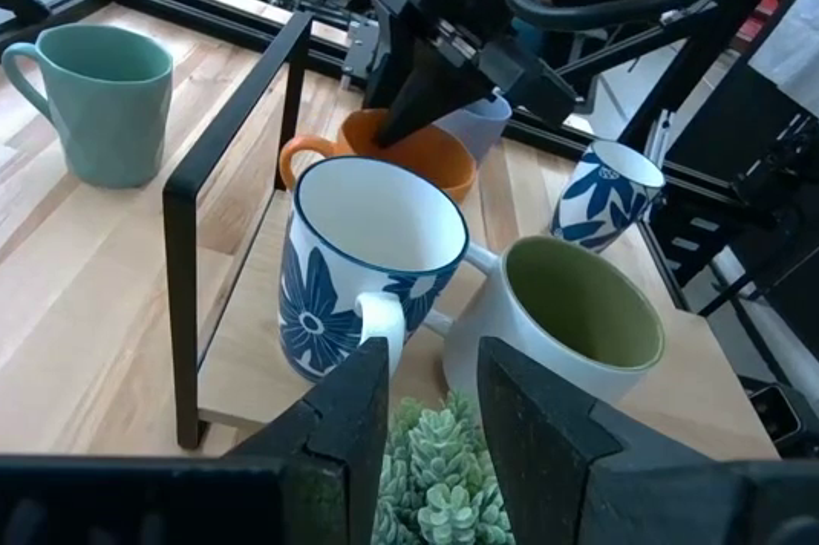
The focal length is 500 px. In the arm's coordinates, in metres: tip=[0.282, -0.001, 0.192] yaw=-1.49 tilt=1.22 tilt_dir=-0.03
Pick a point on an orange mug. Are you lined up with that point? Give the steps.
Orange mug: pixel (429, 152)
Where the gripper would land if it went straight down: below the picture
Error right in the picture: about 0.035 m
Error up in the picture: about 0.244 m
Picture right, in the arm's axes = (cos(yaw), sin(yaw)) = (cos(-1.49), sin(-1.49)) = (0.081, -0.997)
Picture up, in the arm's axes = (-sin(yaw), cos(yaw)) = (0.997, 0.081)
Move = error right * picture right + error up * picture up = 0.035 * (0.081, -0.997) + 0.244 * (0.997, 0.081) = (0.246, -0.015) m
New position = tip + move = (0.282, -0.001) + (0.246, -0.015) = (0.528, -0.016) m
Length of the move = sqrt(0.246^2 + (-0.015)^2) = 0.246 m
Lined up (within 0.02 m)? 0.246 >= 0.02, so no
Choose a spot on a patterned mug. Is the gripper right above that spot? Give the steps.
Patterned mug: pixel (616, 179)
Where the gripper would land if it went straight down: below the picture
Error right in the picture: about 0.241 m
Error up in the picture: about 0.352 m
Picture right, in the arm's axes = (cos(yaw), sin(yaw)) = (cos(-1.49), sin(-1.49)) = (0.081, -0.997)
Picture up, in the arm's axes = (-sin(yaw), cos(yaw)) = (0.997, 0.081)
Move = error right * picture right + error up * picture up = 0.241 * (0.081, -0.997) + 0.352 * (0.997, 0.081) = (0.370, -0.212) m
New position = tip + move = (0.282, -0.001) + (0.370, -0.212) = (0.652, -0.213) m
Length of the move = sqrt(0.370^2 + (-0.212)^2) = 0.426 m
Lined up (within 0.02 m)? 0.426 >= 0.02, so no
